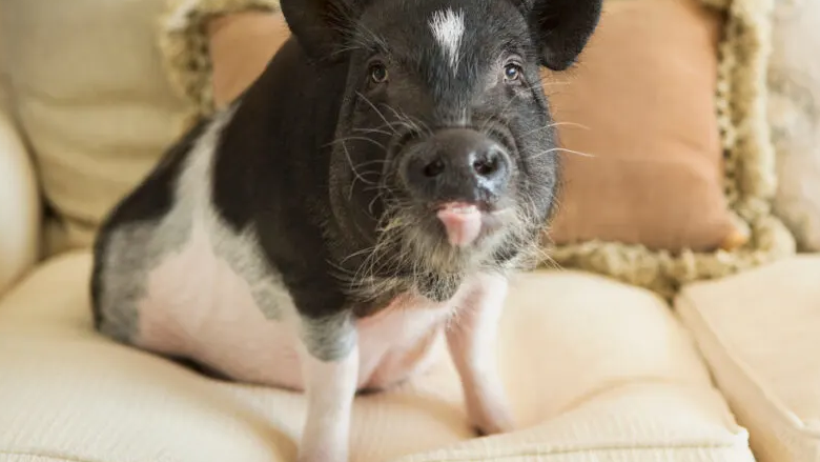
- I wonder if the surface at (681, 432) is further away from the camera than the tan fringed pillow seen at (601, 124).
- Nope.
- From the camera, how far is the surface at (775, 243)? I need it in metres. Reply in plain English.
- The surface at (775, 243) has a depth from the camera of 0.939 metres.
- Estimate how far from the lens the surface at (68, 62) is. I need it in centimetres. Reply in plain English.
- The surface at (68, 62) sits 97.0 centimetres from the camera.
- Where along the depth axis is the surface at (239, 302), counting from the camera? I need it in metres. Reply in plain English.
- The depth of the surface at (239, 302) is 0.742 metres.
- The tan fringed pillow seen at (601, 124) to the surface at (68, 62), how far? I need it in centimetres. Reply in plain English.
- The actual distance between the tan fringed pillow seen at (601, 124) and the surface at (68, 62) is close to 42.2 centimetres.
